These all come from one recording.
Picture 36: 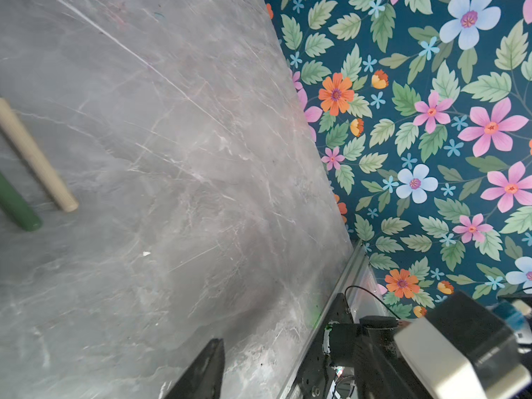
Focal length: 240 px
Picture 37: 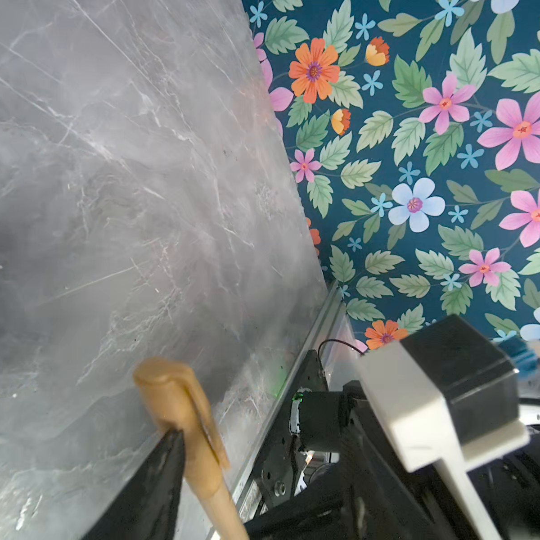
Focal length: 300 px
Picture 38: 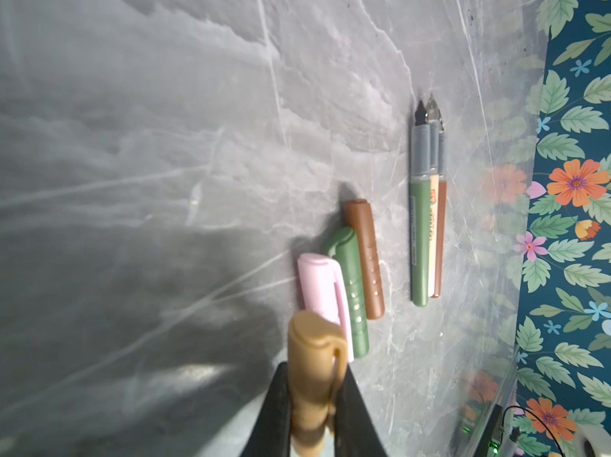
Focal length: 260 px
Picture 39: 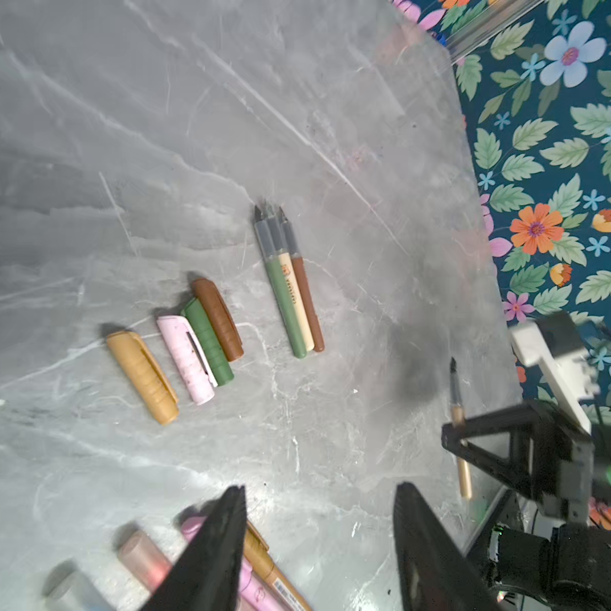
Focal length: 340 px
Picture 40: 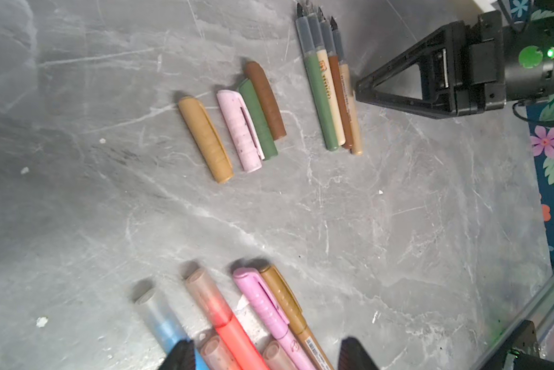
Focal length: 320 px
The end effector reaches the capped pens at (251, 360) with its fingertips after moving 1.0 centimetres left, 11.1 centimetres down and 7.7 centimetres forward.
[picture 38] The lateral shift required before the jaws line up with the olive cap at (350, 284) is 1.6 centimetres right.
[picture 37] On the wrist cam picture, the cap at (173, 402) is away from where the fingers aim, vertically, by 1.4 centimetres up.
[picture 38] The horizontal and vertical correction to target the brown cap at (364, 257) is 2.3 centimetres right and 2.6 centimetres up.
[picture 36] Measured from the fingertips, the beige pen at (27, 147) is 22.2 centimetres away.
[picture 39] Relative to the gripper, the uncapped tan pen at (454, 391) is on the right.
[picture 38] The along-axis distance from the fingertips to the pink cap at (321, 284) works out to 1.7 centimetres.
